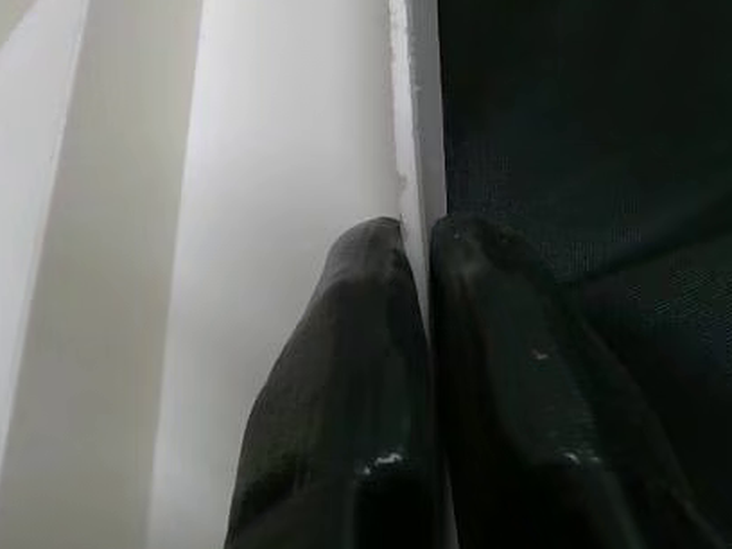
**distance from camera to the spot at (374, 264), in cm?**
Estimated at 7.6 cm.

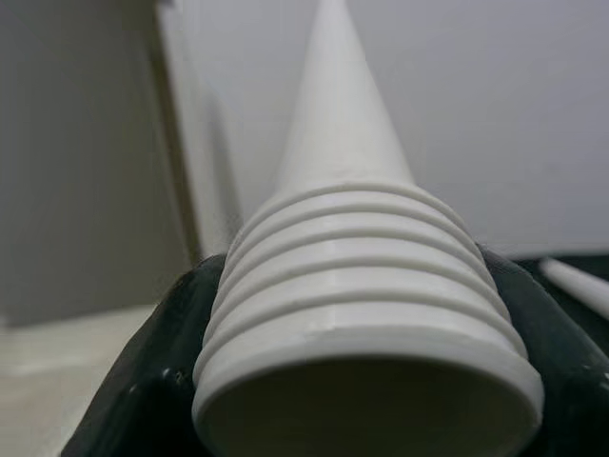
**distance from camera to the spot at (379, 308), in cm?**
Estimated at 5.3 cm.

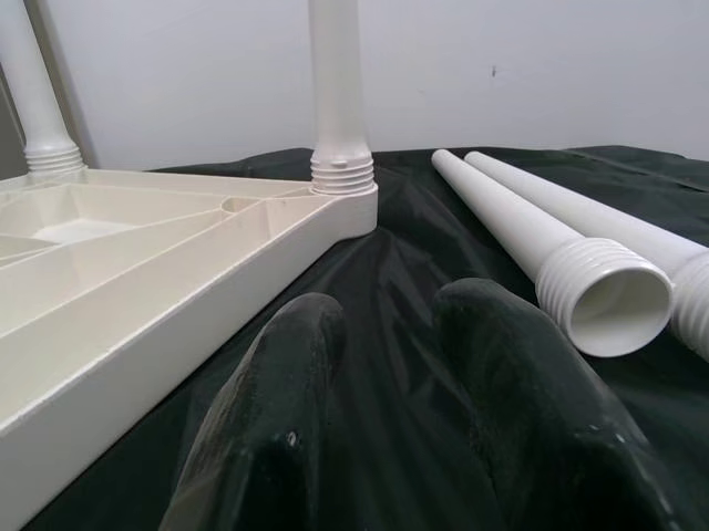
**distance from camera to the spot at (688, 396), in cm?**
Estimated at 15.3 cm.

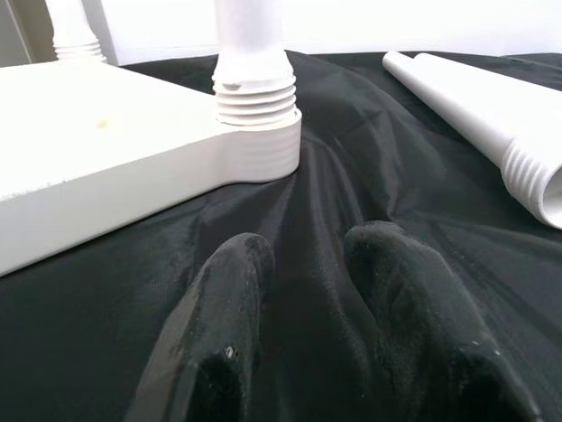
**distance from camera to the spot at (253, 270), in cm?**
Estimated at 8.4 cm.

